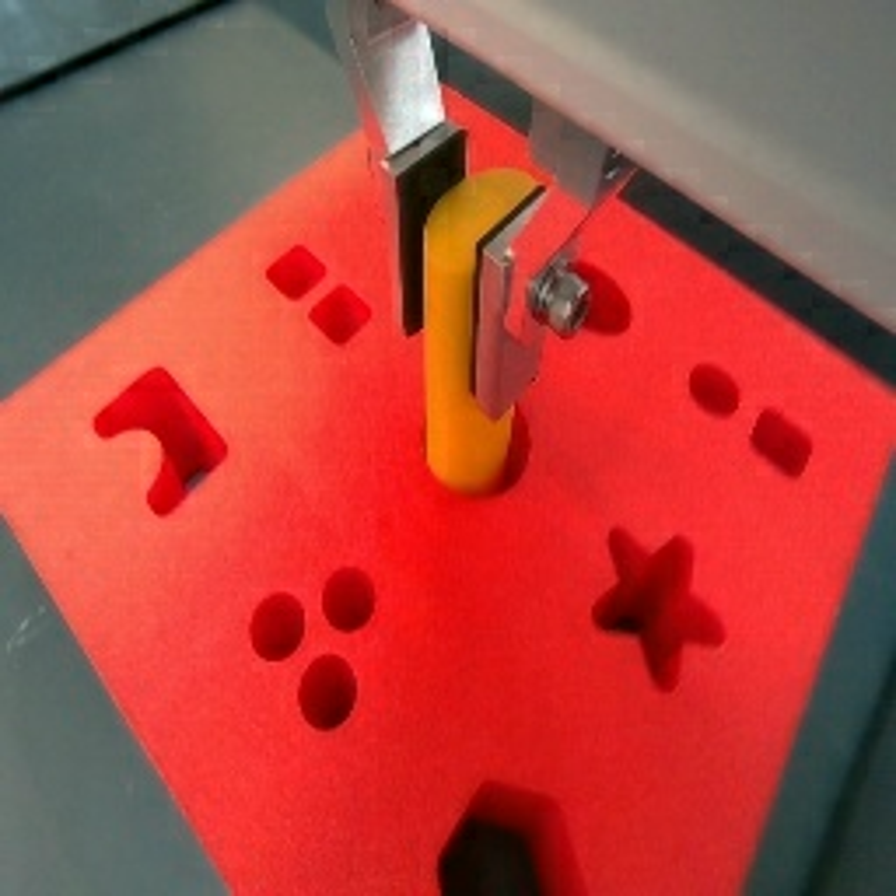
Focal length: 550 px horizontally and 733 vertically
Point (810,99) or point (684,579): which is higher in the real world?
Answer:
point (810,99)
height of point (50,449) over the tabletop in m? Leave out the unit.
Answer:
0.050
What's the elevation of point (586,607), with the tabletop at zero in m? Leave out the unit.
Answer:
0.049
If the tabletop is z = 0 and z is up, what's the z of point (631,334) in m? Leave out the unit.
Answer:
0.049
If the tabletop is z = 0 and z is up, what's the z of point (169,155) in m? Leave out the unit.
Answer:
0.000
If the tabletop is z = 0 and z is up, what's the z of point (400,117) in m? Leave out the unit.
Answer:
0.120
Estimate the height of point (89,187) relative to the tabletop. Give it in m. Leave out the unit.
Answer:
0.000
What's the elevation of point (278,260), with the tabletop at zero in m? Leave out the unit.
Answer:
0.049
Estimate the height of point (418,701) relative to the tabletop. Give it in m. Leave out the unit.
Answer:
0.049
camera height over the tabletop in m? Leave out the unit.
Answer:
0.196
